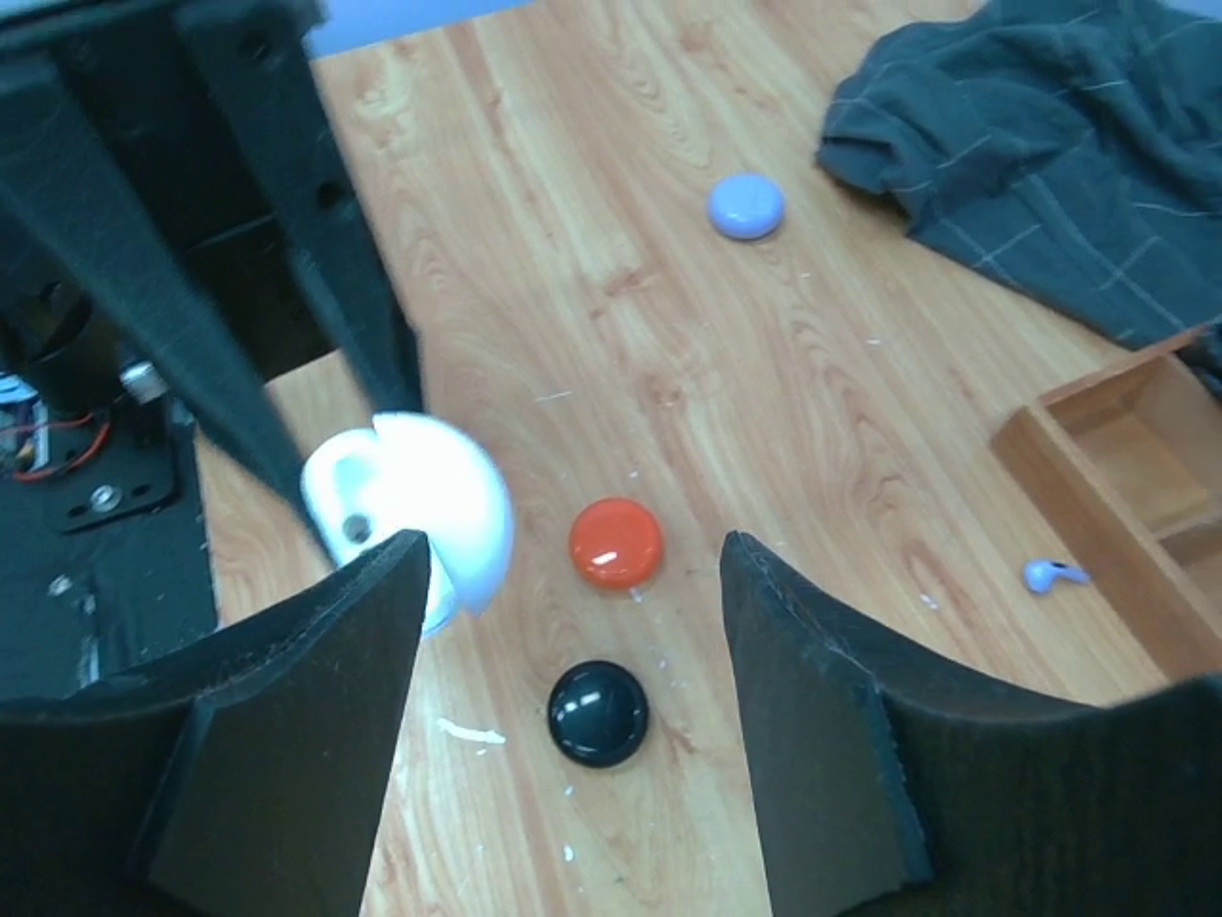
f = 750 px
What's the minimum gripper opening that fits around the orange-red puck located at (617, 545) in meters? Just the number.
0.050
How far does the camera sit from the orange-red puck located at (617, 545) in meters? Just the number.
0.384
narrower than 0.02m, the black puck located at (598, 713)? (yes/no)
no
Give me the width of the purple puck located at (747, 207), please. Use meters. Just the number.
0.052
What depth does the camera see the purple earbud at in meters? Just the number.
0.378
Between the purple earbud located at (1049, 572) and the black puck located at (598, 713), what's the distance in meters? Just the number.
0.241
